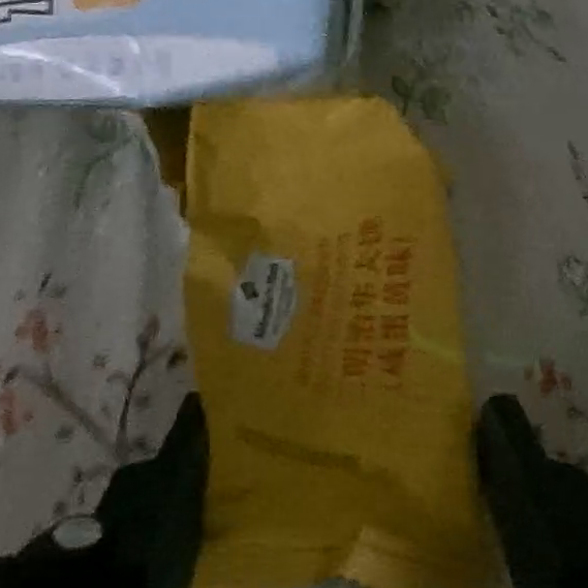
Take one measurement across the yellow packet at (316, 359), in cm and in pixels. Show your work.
Real span ~ 5.5 cm
Edges: (194, 362), (465, 356)
Span in pixels = sqrt((465 - 194)**2 + (362 - 356)**2) = 271 px
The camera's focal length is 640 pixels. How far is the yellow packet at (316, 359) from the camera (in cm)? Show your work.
Depth = focal length * real span / span in pixels = 640 * 5.5 / 271 = 13.0 cm
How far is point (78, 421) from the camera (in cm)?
12.1
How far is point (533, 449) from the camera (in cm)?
9.7
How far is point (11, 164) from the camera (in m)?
0.15
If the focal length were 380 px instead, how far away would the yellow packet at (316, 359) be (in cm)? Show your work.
Depth = focal length * real span / span in pixels = 380 * 5.5 / 271 = 7.7 cm
